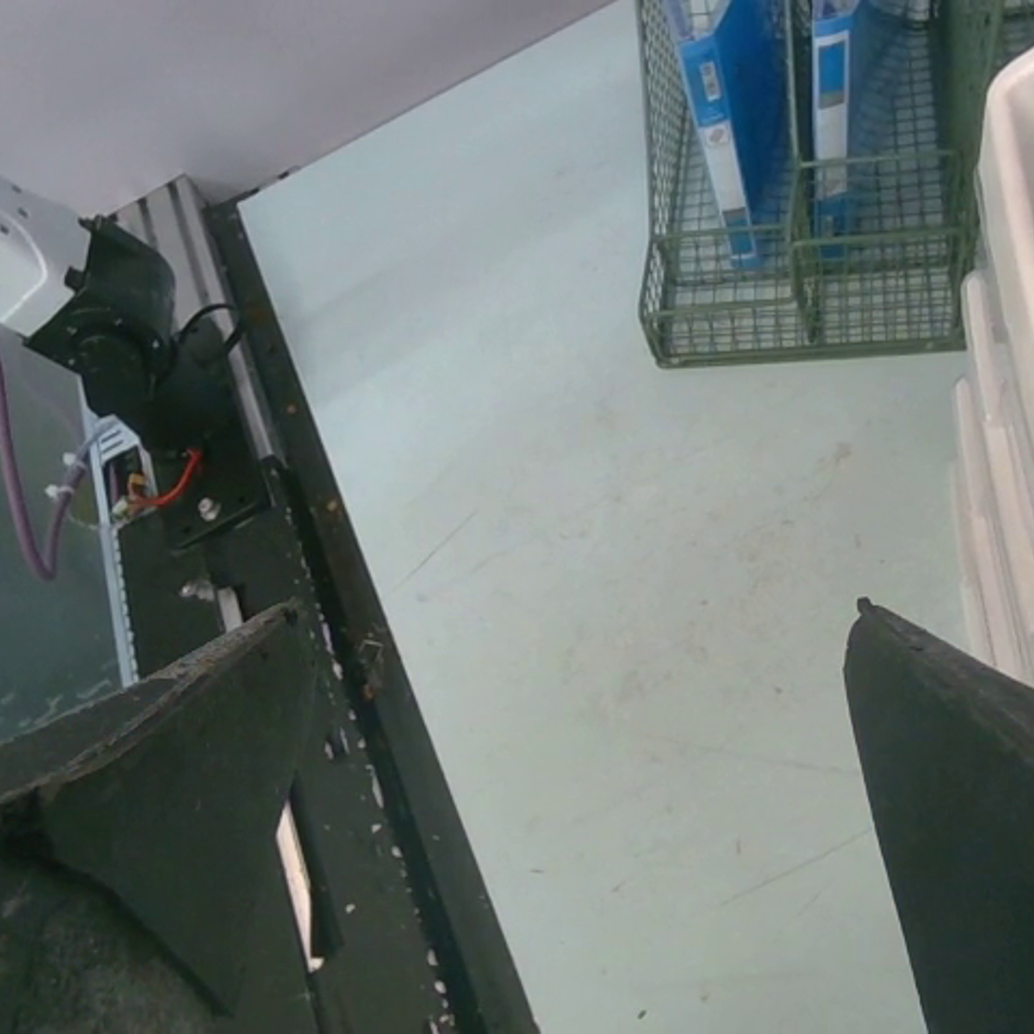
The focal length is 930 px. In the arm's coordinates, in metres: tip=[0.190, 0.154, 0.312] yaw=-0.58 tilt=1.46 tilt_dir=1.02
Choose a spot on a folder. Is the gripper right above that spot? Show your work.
Folder: at (748, 108)
Going straight down, the gripper lands at: (762, 924)
Offset right in the image ≈ 0.044 m
Offset up in the image ≈ 0.390 m
Image right, in the arm's axes = (cos(yaw), sin(yaw)) = (cos(-0.58), sin(-0.58)) = (0.836, -0.548)
Image up, in the arm's axes = (-sin(yaw), cos(yaw)) = (0.548, 0.836)
Move = offset right × image right + offset up × image up = 0.044 × (0.836, -0.548) + 0.390 × (0.548, 0.836) = (0.251, 0.302) m
New position = tip + move = (0.190, 0.154) + (0.251, 0.302) = (0.441, 0.456) m
Distance to move = √(0.251² + 0.302²) = 0.393 m
Lined up (within 0.02 m)? 0.393 ≥ 0.02, so no
